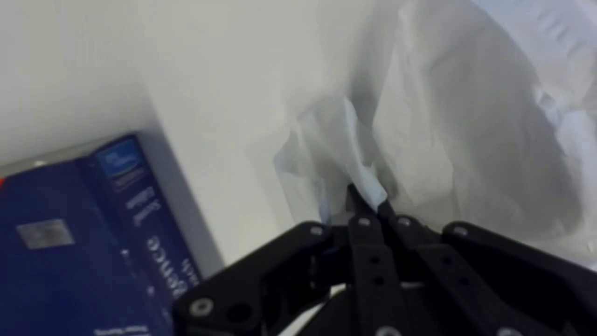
<question>What is the true 3D distance from the surface at (447,57) to the surface at (52,178)? Use centimetres.</question>
<answer>18.3 centimetres</answer>
<question>Please report the distance between the lens and the surface at (166,130). Use centimetres.</question>
<answer>18.2 centimetres</answer>
<question>depth from camera for the surface at (545,178)
Use centimetres.</question>
<answer>15.7 centimetres</answer>
<question>camera to the surface at (447,57) distance pls
Use centimetres.</question>
<answer>15.3 centimetres</answer>
<question>The surface at (52,178) — depth? Use centimetres.</question>
<answer>15.0 centimetres</answer>
